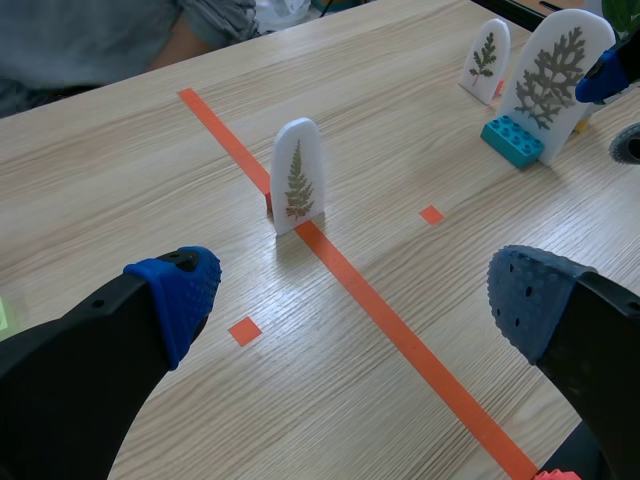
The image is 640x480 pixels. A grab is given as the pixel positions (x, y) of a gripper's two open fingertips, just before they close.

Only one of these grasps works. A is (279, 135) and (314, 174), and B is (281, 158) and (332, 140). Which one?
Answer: A

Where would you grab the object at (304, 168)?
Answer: [[249, 177], [341, 137]]

